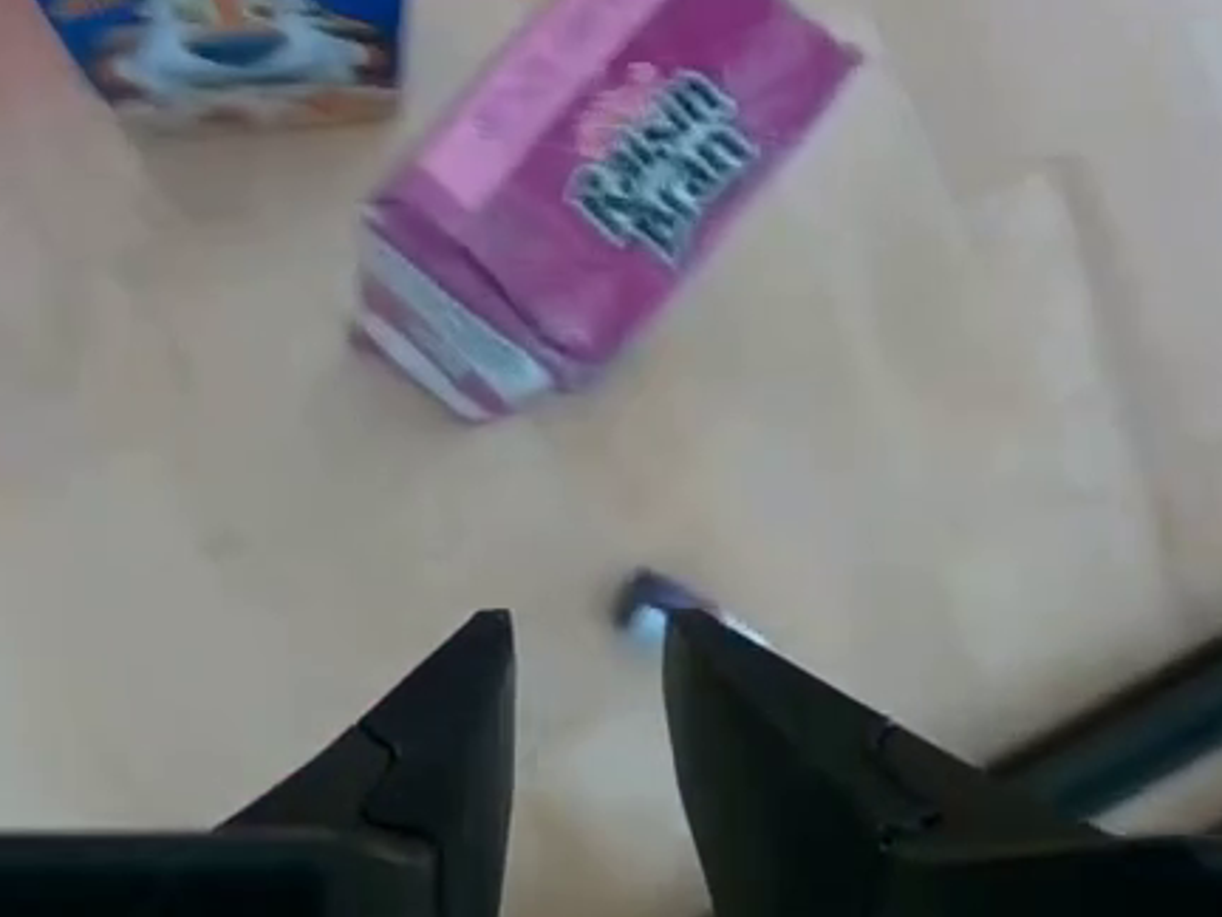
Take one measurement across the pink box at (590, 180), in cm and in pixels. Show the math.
Physical size ≈ 4.1 cm
Endpoints: (477, 82), (691, 267)
Size in pixels = √((691 - 477)² + (267 - 82)²) = 283 px
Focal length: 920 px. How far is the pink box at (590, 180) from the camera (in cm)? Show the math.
Distance = focal length × physical size / size in pixels = 920 × 4.1 / 283 = 13.3 cm
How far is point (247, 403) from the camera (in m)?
0.244
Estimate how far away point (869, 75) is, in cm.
26.3
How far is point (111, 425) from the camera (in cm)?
24.0
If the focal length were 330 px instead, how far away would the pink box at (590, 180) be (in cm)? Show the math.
Distance = focal length × physical size / size in pixels = 330 × 4.1 / 283 = 4.8 cm
